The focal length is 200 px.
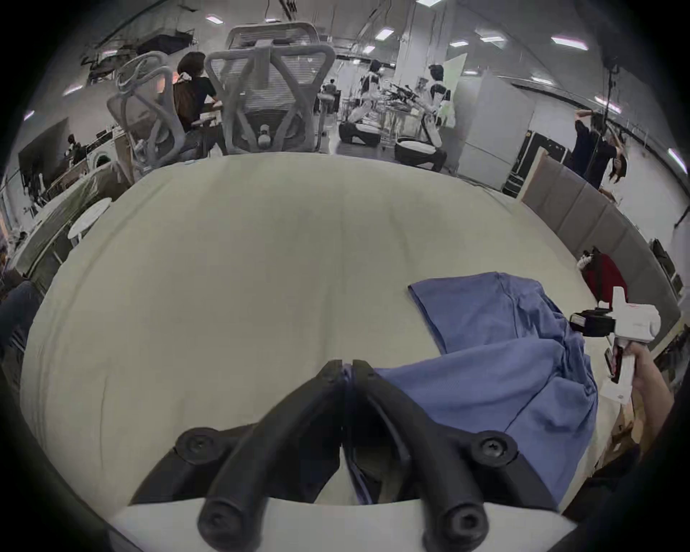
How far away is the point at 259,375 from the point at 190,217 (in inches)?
14.56

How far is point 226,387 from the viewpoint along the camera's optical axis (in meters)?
0.163

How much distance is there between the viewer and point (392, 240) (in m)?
0.362

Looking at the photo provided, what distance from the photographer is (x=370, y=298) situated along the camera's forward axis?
0.267 metres

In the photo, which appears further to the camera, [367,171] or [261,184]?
[367,171]

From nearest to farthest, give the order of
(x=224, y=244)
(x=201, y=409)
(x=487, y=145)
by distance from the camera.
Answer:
(x=201, y=409), (x=224, y=244), (x=487, y=145)

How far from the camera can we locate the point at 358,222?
1.269 ft

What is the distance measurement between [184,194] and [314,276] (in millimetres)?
473

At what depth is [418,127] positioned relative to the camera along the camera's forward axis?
8.001 ft

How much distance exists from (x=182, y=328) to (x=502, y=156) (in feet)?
12.148

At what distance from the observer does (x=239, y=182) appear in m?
0.467

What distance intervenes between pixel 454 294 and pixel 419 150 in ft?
8.742

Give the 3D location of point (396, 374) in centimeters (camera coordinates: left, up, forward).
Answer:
(-5.0, -9.6, 18.2)

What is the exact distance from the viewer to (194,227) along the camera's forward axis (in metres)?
0.321

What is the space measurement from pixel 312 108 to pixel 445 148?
2.897 meters

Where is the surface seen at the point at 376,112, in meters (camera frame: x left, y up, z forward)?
(-0.516, 2.748, 2.685)

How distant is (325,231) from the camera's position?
352mm

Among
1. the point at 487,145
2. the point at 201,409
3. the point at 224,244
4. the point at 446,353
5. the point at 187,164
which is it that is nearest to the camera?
the point at 201,409

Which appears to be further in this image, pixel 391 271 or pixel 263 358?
pixel 391 271

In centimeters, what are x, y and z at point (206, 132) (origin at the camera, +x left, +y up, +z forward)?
(87.6, 90.9, 87.1)

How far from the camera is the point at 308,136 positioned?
2.806 feet

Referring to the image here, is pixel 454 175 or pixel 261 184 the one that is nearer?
pixel 261 184

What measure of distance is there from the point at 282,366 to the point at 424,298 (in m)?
0.199
